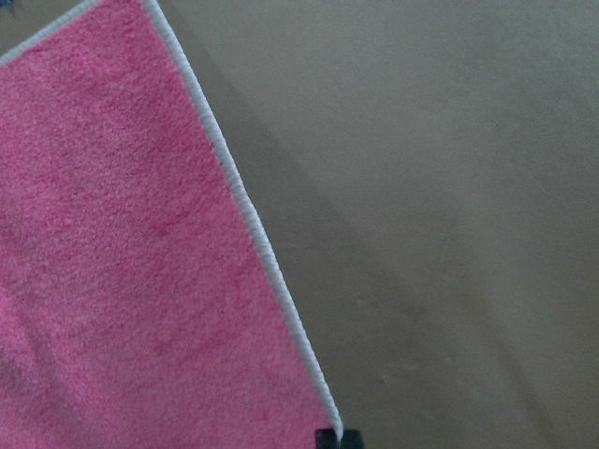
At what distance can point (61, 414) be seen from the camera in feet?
0.690

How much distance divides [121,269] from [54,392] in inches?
2.70

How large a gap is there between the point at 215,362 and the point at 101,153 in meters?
0.117

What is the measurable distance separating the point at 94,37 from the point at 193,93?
0.063m

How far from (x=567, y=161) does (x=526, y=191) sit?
2.2 centimetres

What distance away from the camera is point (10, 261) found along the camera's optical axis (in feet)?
0.714

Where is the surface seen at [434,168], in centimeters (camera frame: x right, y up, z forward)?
(6.1, 2.5, 19.9)

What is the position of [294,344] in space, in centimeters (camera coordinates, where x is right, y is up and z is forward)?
(-0.3, -5.6, 19.8)

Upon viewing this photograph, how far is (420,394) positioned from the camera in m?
0.194

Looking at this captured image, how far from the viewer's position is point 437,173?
198 millimetres

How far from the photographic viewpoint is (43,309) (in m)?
0.214

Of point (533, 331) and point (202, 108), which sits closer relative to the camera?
point (533, 331)

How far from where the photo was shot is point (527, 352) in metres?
0.190

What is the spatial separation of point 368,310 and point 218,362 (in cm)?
7.4

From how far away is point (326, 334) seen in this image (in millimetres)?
200

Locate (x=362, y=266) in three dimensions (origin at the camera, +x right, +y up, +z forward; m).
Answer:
(0.029, -0.020, 0.200)

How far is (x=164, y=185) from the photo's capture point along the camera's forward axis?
0.692 feet

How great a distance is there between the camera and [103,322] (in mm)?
210

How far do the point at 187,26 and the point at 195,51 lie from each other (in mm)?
14
